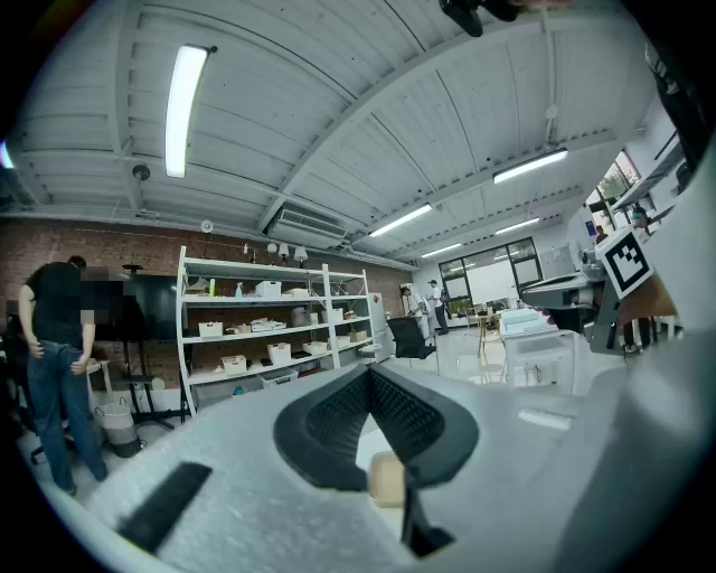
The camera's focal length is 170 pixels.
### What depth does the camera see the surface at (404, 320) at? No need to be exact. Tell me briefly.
From where the picture was taken, the surface at (404, 320) is about 217 centimeters away.

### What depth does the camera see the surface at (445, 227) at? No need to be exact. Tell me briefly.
From where the picture was taken, the surface at (445, 227) is about 390 centimeters away.

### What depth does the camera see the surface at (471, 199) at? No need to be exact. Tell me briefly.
From where the picture was taken, the surface at (471, 199) is about 278 centimeters away.

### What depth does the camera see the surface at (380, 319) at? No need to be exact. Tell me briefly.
From where the picture was taken, the surface at (380, 319) is about 354 centimeters away.

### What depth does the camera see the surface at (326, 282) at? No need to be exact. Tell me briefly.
From where the picture was taken, the surface at (326, 282) is about 267 centimeters away.

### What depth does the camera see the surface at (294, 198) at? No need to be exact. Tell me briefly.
From where the picture was taken, the surface at (294, 198) is about 204 centimeters away.

